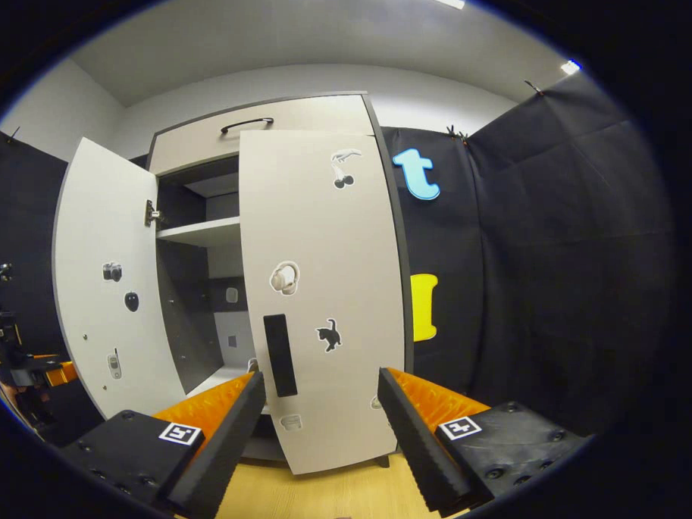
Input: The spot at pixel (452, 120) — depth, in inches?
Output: about 45.7 inches
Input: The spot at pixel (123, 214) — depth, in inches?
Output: about 11.6 inches
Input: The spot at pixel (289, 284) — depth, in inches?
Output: about 14.4 inches
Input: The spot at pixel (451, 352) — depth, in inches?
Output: about 40.2 inches
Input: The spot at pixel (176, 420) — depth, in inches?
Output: about 2.5 inches
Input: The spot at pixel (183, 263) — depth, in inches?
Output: about 20.7 inches
